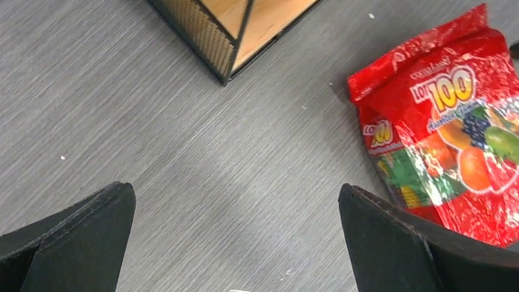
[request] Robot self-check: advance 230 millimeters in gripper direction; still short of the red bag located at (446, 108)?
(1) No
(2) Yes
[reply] 1
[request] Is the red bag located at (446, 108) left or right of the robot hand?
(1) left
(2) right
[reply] 2
